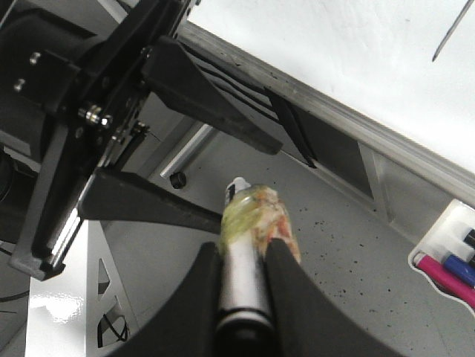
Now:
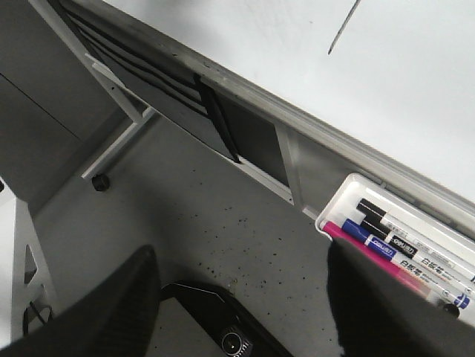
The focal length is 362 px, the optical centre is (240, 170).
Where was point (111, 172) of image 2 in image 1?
[188, 170]
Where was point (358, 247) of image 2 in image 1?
[466, 293]
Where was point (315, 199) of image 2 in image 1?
[405, 214]
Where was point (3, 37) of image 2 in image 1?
hidden
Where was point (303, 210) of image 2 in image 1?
[391, 224]
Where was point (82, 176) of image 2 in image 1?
[161, 174]
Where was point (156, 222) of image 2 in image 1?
hidden
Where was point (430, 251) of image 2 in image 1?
out of view
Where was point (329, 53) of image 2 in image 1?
[433, 60]
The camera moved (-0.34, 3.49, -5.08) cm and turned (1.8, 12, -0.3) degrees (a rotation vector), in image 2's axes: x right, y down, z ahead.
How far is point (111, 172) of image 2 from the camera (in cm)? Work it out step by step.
Same point in image 1: (188, 170)
Lens distortion: small
Corrected for the turn = (188, 170) rotated by (-1.8, -12, 0.3) degrees = (107, 181)
Parallax in y = 181 − 172 = 9 px, too small to triangulate
Depth ≈ 144.1 cm
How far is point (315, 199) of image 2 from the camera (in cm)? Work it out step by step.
Same point in image 1: (405, 214)
Lens distortion: small
Corrected for the turn = (405, 214) rotated by (-1.8, -12, 0.3) degrees = (321, 223)
Parallax in y = 223 − 199 = 24 px
Pixels from centre = 223 − 170 = 53 px
Depth = (focal length × move down − pixels from centre × move ahead) ÷ parallax = (362 × 3.49 − 53 × (-5.08)) ÷ 24 = (1263.38 − (-269.24)) ÷ 24 = 1532.62 ÷ 24 = 63.9 cm
